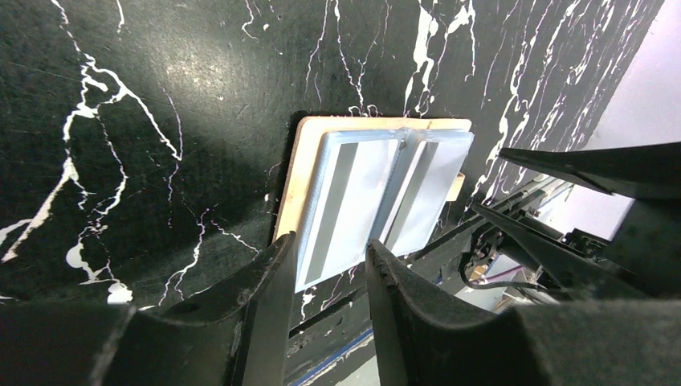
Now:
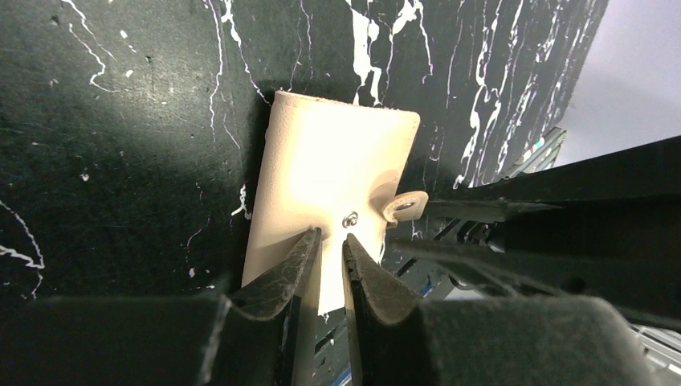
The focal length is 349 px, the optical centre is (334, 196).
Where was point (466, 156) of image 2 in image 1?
[491, 159]
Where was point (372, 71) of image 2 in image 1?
[426, 61]
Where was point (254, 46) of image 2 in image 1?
[348, 23]
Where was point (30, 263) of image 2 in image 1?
[174, 153]
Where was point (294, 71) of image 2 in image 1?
[370, 49]
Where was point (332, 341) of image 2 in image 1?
[351, 304]
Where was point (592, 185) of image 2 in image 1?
moved
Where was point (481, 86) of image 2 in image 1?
[513, 95]
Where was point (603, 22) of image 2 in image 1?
[637, 58]
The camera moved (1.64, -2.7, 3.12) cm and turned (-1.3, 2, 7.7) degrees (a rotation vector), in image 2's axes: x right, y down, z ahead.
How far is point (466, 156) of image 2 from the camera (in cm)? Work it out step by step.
Same point in image 1: (491, 159)
Lens distortion: small
With the camera's turn undone = (491, 159) rotated by (1.3, -2, -7.7) degrees = (470, 132)
Parallax in y = 132 - 156 = -24 px
Pixels from centre = 132 - 196 = -64 px
Depth = (focal length * move down - pixels from centre * move ahead) / parallax = (349 * (-2.7) - (-64) * 3.12) / (-24) = (-942.3 - (-199.68)) / (-24) = -742.62 / (-24) = 30.9 cm
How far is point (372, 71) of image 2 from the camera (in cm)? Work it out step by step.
Same point in image 1: (426, 61)
Lens distortion: small
With the camera's turn undone = (426, 61) rotated by (1.3, -2, -7.7) degrees = (395, 43)
Parallax in y = 43 - 71 = -28 px
Pixels from centre = 43 - 196 = -153 px
Depth = (focal length * move down - pixels from centre * move ahead) / parallax = (349 * (-2.7) - (-153) * 3.12) / (-28) = (-942.3 - (-477.36)) / (-28) = -464.94 / (-28) = 16.6 cm
